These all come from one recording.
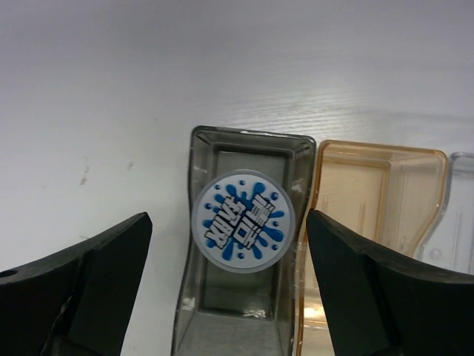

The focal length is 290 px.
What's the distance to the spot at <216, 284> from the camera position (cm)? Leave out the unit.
25.0

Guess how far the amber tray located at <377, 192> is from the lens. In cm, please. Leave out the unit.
24.7

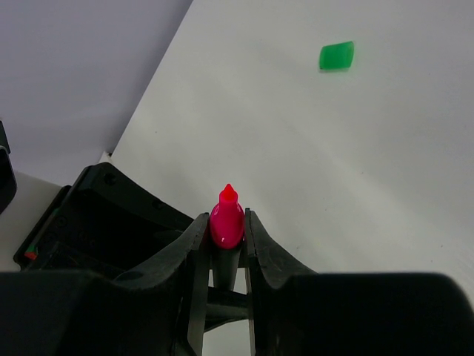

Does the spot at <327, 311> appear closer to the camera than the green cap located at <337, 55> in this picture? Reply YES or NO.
YES

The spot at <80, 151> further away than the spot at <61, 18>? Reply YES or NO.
YES

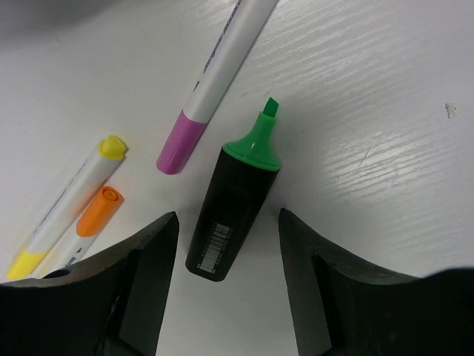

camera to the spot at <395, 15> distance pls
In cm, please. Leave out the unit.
11.2

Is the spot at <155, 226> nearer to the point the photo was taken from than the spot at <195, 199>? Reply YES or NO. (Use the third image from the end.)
NO

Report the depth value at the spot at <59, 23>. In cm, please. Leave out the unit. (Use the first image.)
25.7

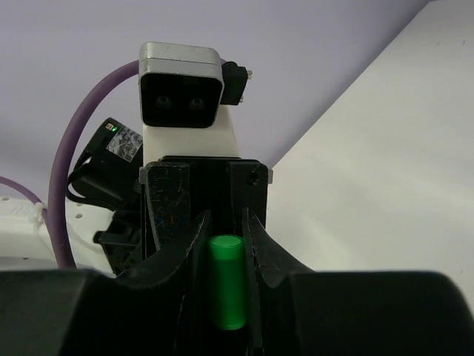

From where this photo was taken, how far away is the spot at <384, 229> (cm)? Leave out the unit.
35.7

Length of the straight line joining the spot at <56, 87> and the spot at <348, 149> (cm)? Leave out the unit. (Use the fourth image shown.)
53.3

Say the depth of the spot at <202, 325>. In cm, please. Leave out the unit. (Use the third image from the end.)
9.3

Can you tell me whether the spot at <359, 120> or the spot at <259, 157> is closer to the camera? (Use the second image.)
spot at <359, 120>

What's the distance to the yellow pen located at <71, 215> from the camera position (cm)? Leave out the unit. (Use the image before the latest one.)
15.9

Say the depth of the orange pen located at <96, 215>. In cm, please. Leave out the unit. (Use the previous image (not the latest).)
15.4

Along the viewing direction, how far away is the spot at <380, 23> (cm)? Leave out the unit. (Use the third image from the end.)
28.0

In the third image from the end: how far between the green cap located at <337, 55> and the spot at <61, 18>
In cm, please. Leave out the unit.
41.9

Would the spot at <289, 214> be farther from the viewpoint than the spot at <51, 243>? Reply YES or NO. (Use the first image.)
NO

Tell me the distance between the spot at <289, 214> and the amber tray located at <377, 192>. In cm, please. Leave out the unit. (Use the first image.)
11.1

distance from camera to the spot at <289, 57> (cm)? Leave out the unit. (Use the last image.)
61.7

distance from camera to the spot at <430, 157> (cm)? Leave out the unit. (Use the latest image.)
37.4

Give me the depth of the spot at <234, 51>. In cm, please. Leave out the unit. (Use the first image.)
25.1

